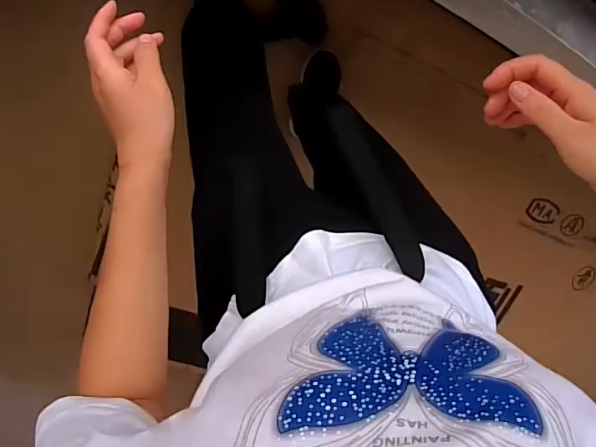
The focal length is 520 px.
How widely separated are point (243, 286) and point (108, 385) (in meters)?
0.170

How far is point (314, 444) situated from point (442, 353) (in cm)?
11.0

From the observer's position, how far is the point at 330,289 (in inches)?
16.77

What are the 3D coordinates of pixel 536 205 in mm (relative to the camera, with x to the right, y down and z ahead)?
(792, -51, 1586)

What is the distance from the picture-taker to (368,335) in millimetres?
338

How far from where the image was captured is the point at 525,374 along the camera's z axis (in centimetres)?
28.4

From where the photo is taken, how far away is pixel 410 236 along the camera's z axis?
0.485 meters

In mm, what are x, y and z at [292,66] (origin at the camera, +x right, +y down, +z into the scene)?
(-14, -388, 1242)

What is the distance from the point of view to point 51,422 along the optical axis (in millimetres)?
305

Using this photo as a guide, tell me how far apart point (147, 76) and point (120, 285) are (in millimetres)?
163

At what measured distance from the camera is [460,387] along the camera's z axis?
0.272 m

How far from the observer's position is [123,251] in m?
0.382

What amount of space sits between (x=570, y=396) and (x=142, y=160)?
337mm

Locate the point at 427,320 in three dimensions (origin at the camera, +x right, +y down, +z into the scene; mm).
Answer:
(95, 73, 369)

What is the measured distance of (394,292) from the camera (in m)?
0.406

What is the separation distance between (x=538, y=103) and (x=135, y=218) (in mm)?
308

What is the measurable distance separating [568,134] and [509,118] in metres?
0.077

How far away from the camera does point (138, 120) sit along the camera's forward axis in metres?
0.373
